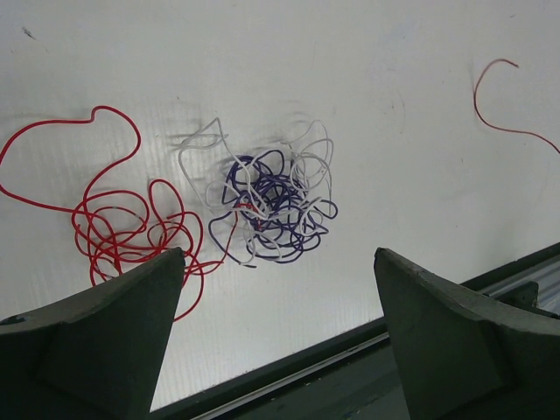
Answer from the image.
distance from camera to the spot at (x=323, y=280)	33.8 cm
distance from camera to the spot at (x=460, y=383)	7.7 cm
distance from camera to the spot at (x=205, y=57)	24.6 cm
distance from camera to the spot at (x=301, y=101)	29.3 cm
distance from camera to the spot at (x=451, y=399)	8.2 cm
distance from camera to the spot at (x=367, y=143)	33.9 cm
